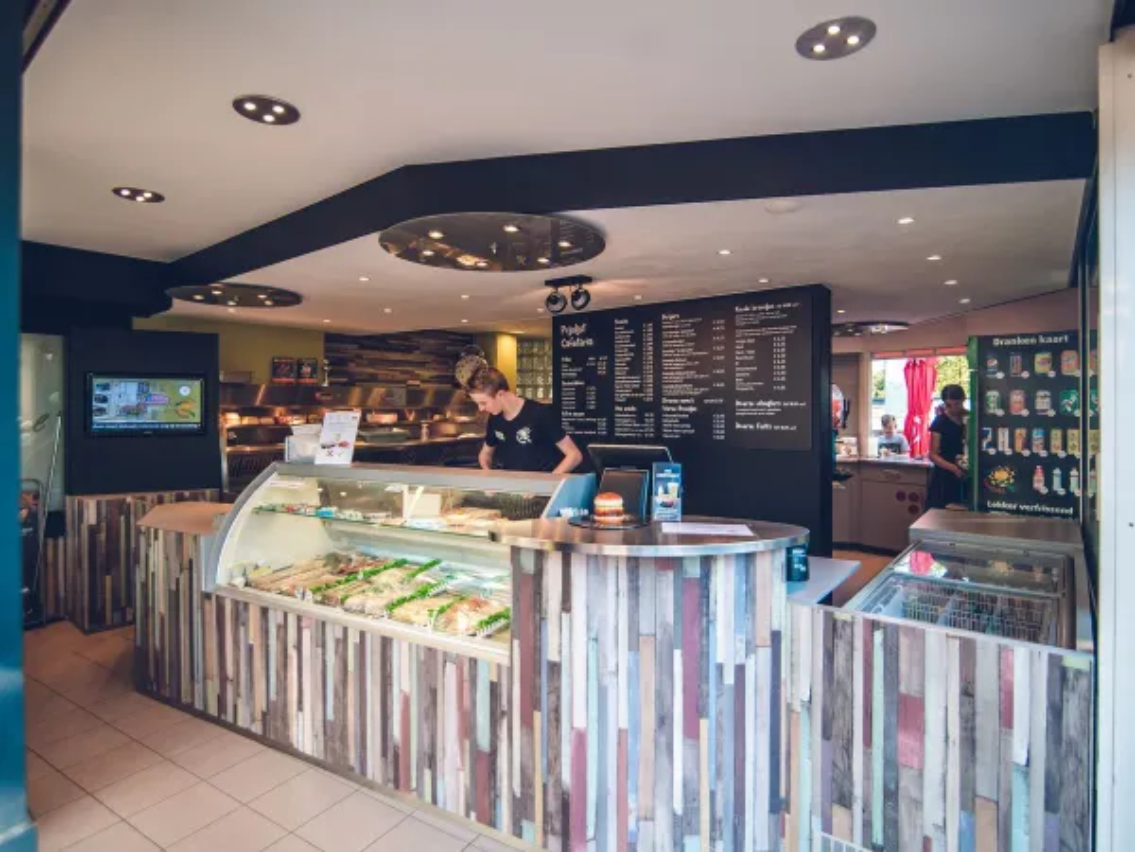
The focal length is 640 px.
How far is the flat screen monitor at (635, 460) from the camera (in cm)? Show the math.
Edges: (589, 459), (672, 459)
True size ≈ 35.9 cm
Size in pixels = 672 - 589 = 83 px
Depth = focal length * true size / size in pixels = 640 * 35.9 / 83 = 276.8 cm
